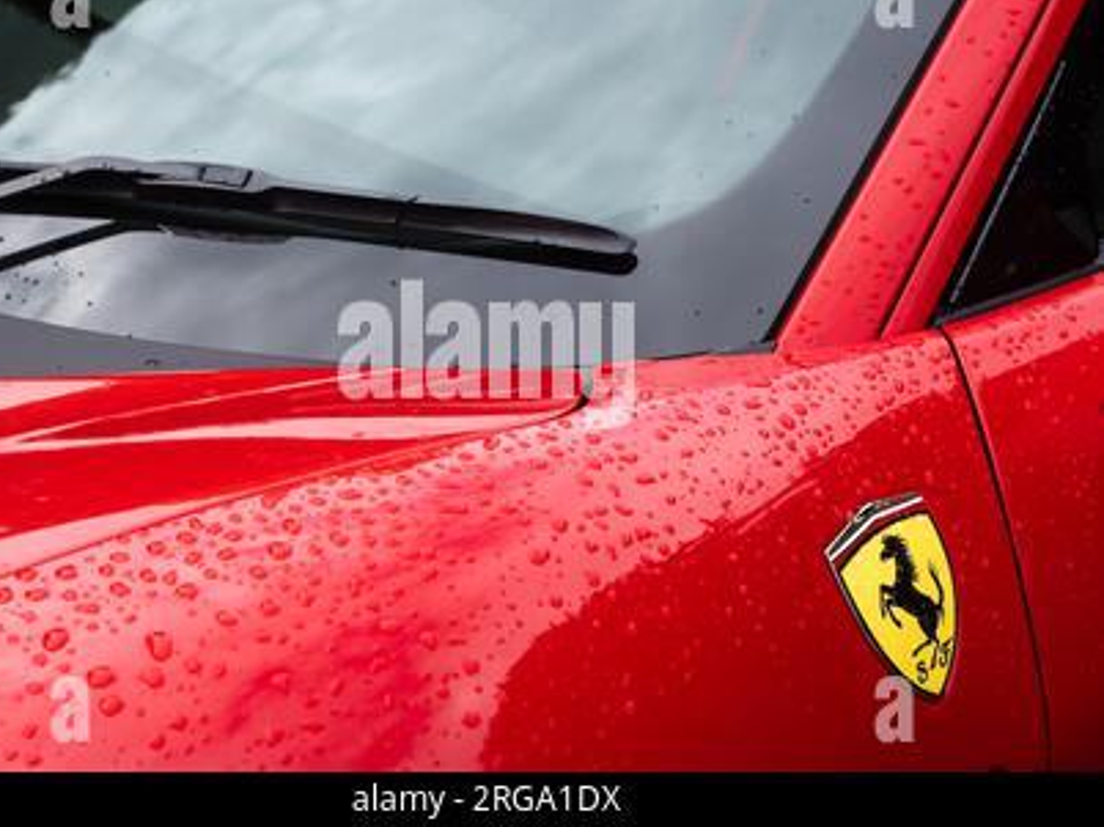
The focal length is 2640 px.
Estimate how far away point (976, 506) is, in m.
1.643
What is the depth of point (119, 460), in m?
1.574
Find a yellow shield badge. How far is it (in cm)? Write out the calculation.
Location: (902, 589)
Edges: (874, 504), (935, 696)
Size in the image = √((935 - 874)² + (696 - 504)²) = 201 px
True size ≈ 12.0 cm
Distance from the camera = focal length × true size / size in the image = 2640 × 12.0 / 201 = 157.6 cm
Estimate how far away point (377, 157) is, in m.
1.850
